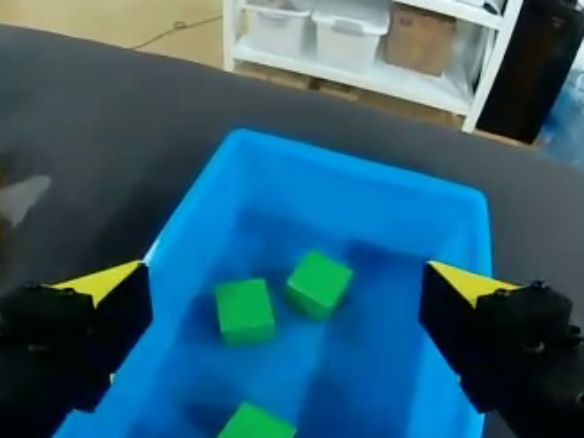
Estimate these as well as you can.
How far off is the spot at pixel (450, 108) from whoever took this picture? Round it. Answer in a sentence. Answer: In camera coordinates, the spot at pixel (450, 108) has a depth of 139cm.
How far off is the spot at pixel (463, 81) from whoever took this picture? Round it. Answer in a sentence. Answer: In camera coordinates, the spot at pixel (463, 81) has a depth of 146cm.
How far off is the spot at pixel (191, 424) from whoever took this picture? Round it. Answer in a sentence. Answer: In camera coordinates, the spot at pixel (191, 424) has a depth of 19cm.
